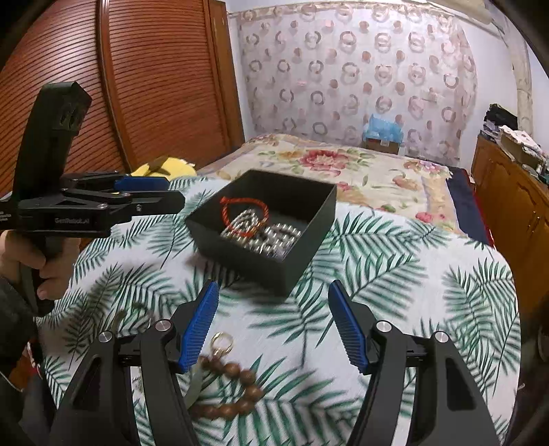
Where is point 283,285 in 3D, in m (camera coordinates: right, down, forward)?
(0.009, 0.048, 0.182)

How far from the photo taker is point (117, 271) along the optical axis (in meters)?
0.245

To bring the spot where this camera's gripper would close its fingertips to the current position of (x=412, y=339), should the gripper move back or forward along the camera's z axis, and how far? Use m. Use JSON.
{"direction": "back", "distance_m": 0.062}

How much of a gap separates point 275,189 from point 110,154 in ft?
2.815

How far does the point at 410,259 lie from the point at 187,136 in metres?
1.168

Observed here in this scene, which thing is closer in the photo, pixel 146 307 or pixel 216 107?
pixel 146 307

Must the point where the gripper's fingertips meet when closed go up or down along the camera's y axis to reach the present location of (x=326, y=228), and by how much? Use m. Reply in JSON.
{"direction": "up", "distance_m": 0.040}

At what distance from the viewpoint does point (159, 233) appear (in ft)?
0.983

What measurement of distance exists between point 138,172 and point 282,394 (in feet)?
2.515

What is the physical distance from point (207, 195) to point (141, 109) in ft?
2.519

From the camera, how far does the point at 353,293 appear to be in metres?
0.189

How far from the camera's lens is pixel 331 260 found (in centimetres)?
22.3

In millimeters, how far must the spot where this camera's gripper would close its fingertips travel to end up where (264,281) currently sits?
68

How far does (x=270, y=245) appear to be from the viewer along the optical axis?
0.780 ft

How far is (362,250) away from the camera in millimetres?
227

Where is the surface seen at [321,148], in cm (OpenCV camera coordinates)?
(30.0, -51.7, 121.9)

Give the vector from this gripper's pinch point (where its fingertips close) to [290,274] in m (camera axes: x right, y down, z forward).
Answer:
(0.013, 0.001, 0.051)

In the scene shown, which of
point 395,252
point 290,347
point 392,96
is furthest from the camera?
point 392,96

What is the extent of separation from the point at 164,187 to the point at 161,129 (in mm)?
904

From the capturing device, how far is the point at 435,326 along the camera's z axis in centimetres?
14.1

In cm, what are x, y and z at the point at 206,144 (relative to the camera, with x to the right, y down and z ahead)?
(-40.5, -52.8, 115.7)

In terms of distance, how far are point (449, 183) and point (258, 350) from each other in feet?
4.063

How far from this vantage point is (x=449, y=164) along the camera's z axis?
1379 millimetres

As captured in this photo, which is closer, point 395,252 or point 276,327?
point 276,327

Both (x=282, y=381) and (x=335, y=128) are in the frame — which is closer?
(x=282, y=381)

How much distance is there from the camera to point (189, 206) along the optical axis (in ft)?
1.136

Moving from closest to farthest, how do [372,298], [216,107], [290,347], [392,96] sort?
[290,347]
[372,298]
[216,107]
[392,96]
